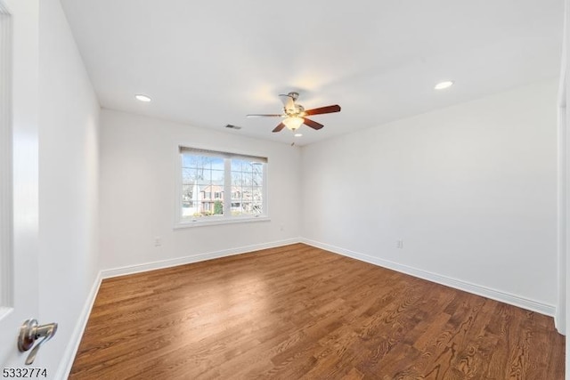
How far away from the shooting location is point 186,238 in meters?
3.76

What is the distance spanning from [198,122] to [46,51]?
8.12 feet

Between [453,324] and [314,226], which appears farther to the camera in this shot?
[314,226]

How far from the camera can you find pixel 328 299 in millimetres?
2551

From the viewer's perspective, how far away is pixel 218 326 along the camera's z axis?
2035 mm

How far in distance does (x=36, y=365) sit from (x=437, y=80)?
11.9 feet

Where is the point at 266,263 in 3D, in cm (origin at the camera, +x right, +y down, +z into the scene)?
(-31, 125, 377)

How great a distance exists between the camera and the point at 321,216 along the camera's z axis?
4832 millimetres

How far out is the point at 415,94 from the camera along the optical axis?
260cm

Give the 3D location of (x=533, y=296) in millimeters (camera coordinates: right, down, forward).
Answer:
(2610, 1120, 2330)

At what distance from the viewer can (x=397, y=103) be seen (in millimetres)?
2861

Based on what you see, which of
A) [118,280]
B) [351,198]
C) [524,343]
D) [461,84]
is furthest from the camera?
[351,198]

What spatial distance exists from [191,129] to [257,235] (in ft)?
7.82

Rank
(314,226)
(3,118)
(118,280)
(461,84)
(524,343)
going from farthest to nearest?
(314,226) → (118,280) → (461,84) → (524,343) → (3,118)

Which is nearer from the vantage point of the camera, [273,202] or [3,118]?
[3,118]

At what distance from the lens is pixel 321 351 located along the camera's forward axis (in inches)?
68.1

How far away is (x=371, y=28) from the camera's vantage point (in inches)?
62.1

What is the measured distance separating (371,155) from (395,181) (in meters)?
0.62

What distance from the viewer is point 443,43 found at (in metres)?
1.73

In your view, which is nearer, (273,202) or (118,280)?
(118,280)

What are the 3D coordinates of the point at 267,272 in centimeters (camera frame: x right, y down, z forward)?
(-26, 125, 336)

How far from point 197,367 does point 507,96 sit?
3981 millimetres

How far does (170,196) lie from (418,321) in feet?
12.0
